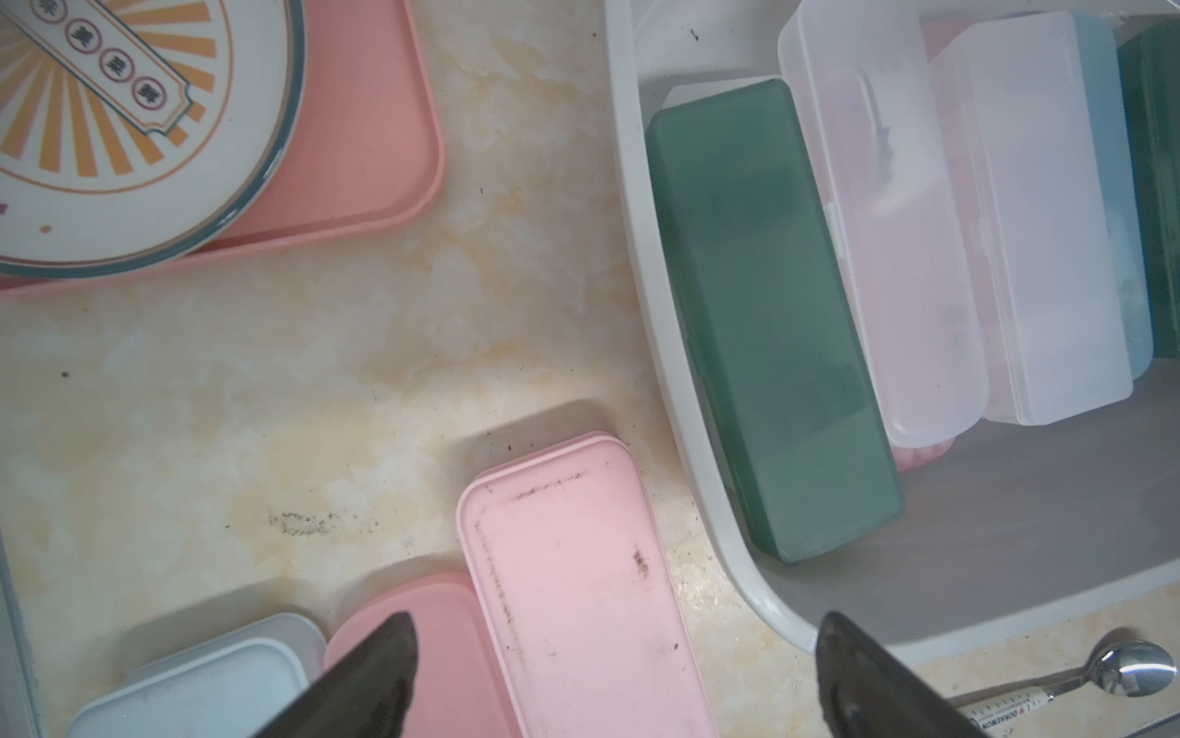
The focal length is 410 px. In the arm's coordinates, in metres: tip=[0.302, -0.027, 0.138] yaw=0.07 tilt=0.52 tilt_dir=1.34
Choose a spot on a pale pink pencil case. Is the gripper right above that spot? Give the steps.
Pale pink pencil case: pixel (574, 574)
Spot straight below the gripper: (567, 509)
Offset right in the image ~ 0.004 m
Offset up in the image ~ -0.028 m
Image right, in the arm's axes = (cos(yaw), sin(yaw)) = (cos(0.07), sin(0.07)) = (0.998, 0.070)
Image up, in the arm's axes = (-sin(yaw), cos(yaw)) = (-0.070, 0.998)
Move = offset right * image right + offset up * image up = 0.004 * (0.998, 0.070) + (-0.028) * (-0.070, 0.998) = (0.006, -0.028) m
Goal = tip + move = (0.302, -0.027) + (0.006, -0.028) = (0.308, -0.055) m
Distance to move = sqrt(0.006**2 + (-0.028)**2) = 0.029 m
Lined up (within 0.02 m)? 0.029 >= 0.02, so no
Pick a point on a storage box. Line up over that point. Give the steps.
Storage box: pixel (1021, 511)
Spot straight below the gripper: (567, 509)
Offset right in the image ~ 0.246 m
Offset up in the image ~ -0.010 m
Image right, in the arm's axes = (cos(yaw), sin(yaw)) = (cos(0.07), sin(0.07)) = (0.998, 0.070)
Image up, in the arm's axes = (-sin(yaw), cos(yaw)) = (-0.070, 0.998)
Move = offset right * image right + offset up * image up = 0.246 * (0.998, 0.070) + (-0.010) * (-0.070, 0.998) = (0.246, 0.007) m
Goal = tip + move = (0.302, -0.027) + (0.246, 0.007) = (0.548, -0.020) m
Distance to move = sqrt(0.246**2 + 0.007**2) = 0.246 m
Already lined up (within 0.02 m)? 0.246 >= 0.02, so no
